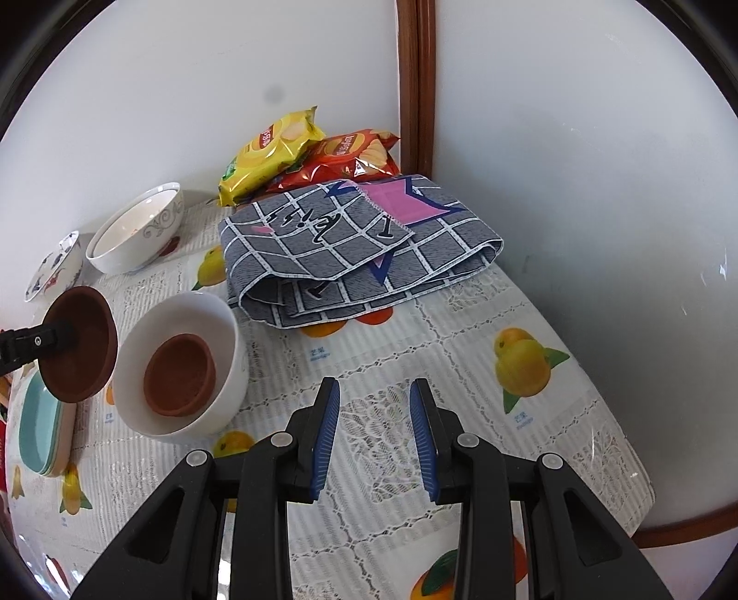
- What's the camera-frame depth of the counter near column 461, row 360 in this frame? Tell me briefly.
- Roughly 0.220 m from the viewpoint.
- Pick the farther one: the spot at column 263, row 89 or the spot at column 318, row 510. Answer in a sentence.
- That would be the spot at column 263, row 89.
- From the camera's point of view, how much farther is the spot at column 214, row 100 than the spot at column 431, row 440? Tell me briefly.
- 0.242 m farther.
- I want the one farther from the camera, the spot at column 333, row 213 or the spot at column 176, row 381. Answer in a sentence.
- It would be the spot at column 333, row 213.
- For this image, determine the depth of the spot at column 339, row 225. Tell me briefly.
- Around 0.289 m.
